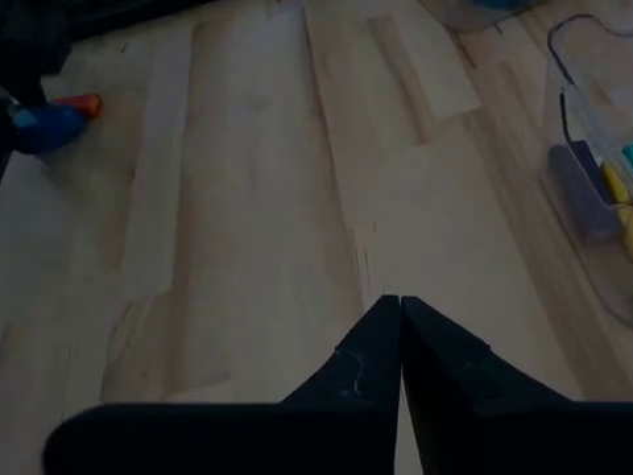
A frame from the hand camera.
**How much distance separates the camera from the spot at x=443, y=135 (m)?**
I'd estimate 0.347 m.

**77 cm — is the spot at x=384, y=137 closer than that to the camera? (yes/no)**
Yes.

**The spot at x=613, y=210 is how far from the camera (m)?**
It's roughly 0.253 m from the lens.

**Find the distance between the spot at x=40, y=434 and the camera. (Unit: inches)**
11.7 in, roughly.

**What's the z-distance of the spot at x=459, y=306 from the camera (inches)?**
10.5 in from the camera.

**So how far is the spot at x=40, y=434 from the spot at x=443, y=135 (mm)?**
About 361 mm apart.

